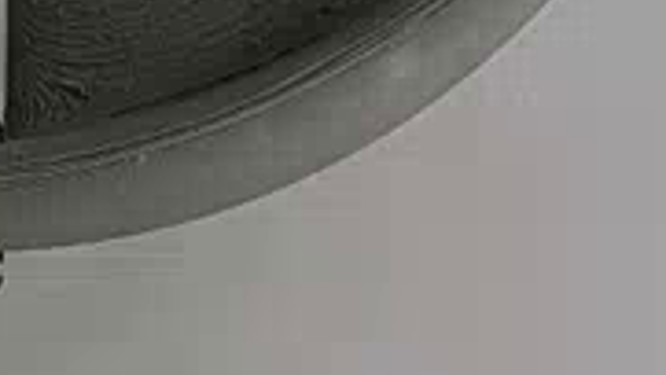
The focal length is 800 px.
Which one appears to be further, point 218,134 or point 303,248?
point 303,248

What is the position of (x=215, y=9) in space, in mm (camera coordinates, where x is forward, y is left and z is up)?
(135, 20, 30)

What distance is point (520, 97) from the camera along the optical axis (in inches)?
15.45

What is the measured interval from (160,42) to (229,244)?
264 millimetres

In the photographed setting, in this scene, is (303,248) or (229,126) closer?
(229,126)

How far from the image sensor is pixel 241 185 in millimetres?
122

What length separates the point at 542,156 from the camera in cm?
38.7

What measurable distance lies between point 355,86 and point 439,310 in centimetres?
27.6

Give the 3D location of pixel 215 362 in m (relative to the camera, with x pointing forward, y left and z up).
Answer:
(0.384, 0.057, -0.085)

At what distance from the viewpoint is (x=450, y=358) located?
37.5 cm

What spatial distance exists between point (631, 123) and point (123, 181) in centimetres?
32.4

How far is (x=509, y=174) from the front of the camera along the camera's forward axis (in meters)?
0.387

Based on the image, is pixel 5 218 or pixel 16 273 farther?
pixel 16 273

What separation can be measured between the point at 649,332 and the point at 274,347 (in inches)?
6.94

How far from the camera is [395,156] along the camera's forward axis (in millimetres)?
393

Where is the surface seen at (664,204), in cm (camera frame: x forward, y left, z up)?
(37.8, -15.7, -0.8)

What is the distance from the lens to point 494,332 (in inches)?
14.79

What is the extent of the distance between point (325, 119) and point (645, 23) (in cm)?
32.2

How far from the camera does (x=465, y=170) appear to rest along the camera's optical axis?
1.276 feet

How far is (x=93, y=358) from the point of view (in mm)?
388

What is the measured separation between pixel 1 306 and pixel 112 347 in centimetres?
6.2
